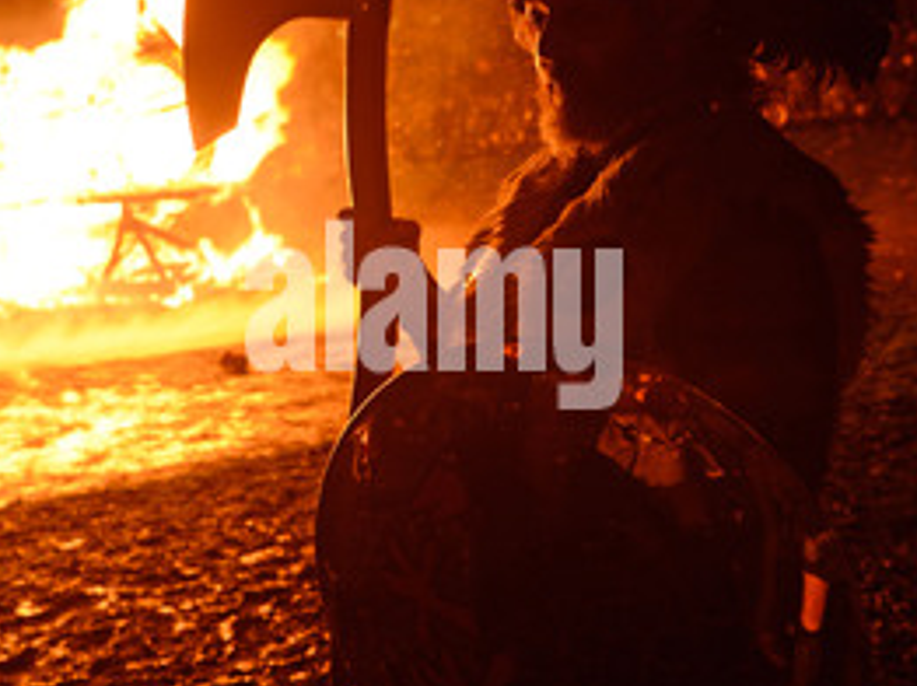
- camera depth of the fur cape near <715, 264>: 1.50 m
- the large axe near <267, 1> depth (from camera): 1.45 m
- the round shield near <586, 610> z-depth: 1.23 m
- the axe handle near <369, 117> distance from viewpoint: 1.47 m
